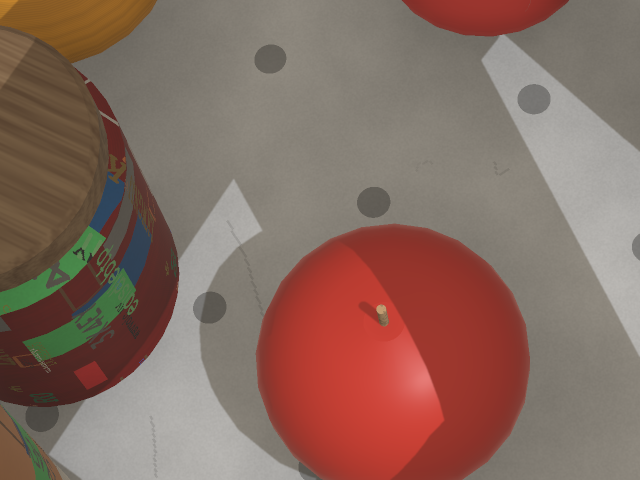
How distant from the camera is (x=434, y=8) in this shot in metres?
0.572

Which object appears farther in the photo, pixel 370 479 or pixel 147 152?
pixel 147 152

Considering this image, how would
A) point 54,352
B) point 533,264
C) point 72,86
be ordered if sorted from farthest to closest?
point 533,264, point 54,352, point 72,86

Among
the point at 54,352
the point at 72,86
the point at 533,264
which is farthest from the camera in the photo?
the point at 533,264

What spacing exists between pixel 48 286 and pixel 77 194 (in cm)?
2.7

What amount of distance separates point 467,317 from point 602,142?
10.7 cm

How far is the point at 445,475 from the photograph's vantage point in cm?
51.8

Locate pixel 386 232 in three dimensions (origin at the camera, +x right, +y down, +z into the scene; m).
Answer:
(0.018, -0.002, 0.525)

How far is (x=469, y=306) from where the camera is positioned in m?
0.510

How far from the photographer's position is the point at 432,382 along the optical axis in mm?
502

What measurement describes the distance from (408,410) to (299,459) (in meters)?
0.044

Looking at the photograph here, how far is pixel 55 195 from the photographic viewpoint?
0.483m

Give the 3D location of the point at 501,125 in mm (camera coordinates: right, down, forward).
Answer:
(55, -35, 596)

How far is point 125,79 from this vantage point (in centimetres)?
61.4

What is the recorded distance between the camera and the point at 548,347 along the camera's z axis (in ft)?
1.869

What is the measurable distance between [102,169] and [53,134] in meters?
0.015

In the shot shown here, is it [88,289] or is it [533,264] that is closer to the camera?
[88,289]

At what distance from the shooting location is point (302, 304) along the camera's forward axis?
20.27 inches

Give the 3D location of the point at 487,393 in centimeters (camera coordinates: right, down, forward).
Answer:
(4.3, 4.0, 50.9)

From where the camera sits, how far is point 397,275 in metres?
0.511

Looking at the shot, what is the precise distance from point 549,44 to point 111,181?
167mm

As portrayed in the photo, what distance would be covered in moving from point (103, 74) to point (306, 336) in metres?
0.145
